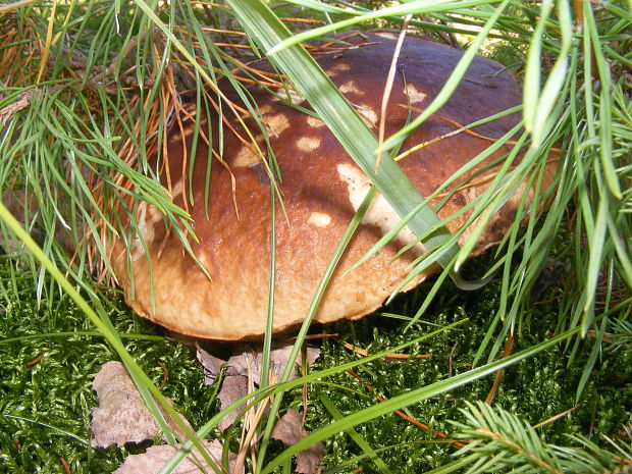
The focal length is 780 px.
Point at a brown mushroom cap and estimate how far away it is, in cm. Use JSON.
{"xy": [311, 200], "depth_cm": 25.9}
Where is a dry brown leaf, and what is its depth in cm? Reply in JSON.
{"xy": [242, 371], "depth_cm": 29.5}
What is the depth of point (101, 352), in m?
0.304
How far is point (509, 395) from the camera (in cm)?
27.2
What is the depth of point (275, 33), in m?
0.188
